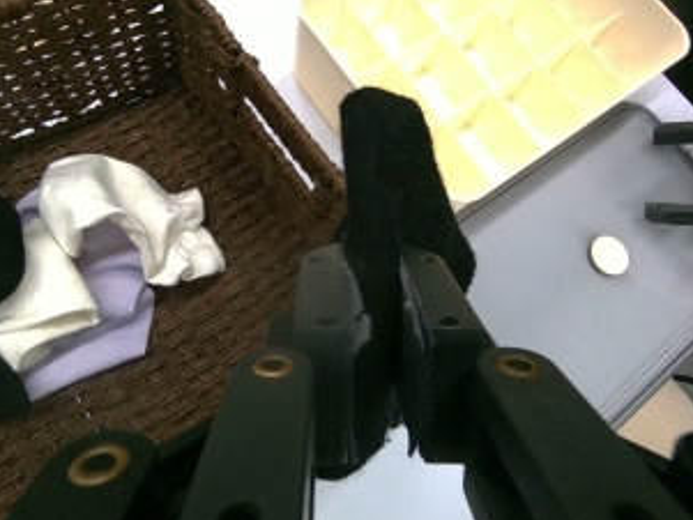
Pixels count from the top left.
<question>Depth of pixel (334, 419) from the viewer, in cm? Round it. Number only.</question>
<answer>8</answer>
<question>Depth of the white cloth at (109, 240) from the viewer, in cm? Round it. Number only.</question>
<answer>32</answer>
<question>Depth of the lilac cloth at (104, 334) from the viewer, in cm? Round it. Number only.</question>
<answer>31</answer>
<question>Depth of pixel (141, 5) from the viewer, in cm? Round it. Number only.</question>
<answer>31</answer>
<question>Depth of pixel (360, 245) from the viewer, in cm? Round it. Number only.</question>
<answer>11</answer>
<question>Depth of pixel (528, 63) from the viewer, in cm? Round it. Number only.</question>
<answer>43</answer>
